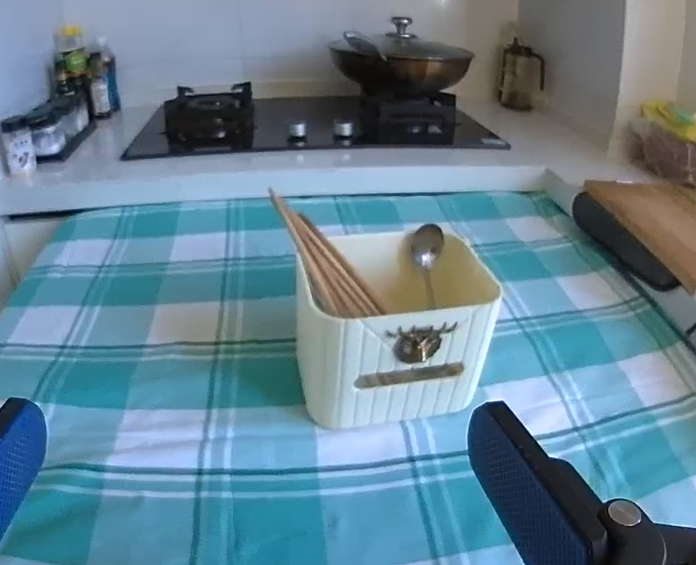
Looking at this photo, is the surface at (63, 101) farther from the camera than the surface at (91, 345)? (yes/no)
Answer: yes
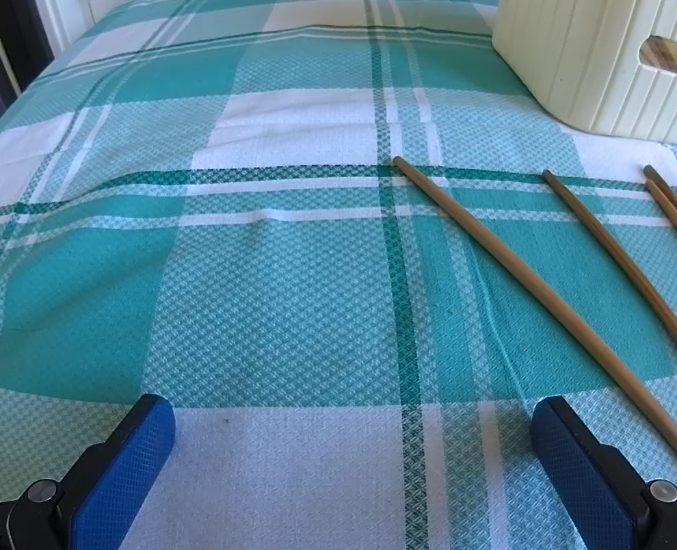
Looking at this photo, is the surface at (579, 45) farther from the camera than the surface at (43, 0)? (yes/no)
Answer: no
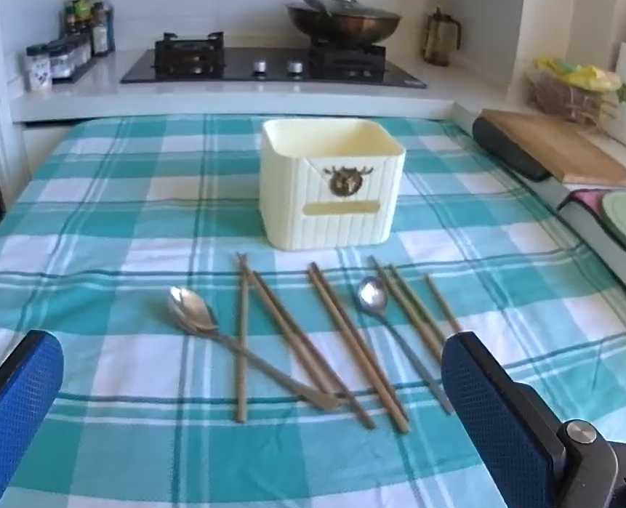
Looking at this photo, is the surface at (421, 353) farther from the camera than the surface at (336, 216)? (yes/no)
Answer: no
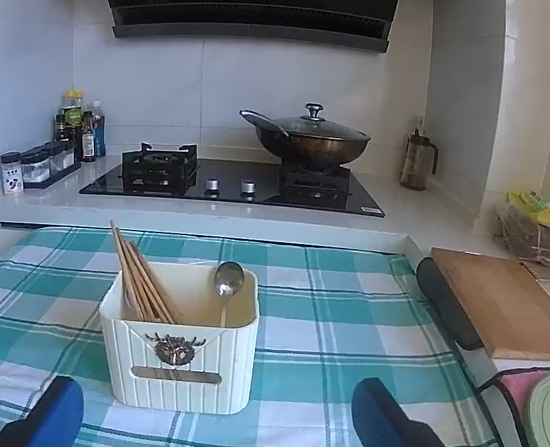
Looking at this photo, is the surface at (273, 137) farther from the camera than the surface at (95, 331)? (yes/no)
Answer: yes
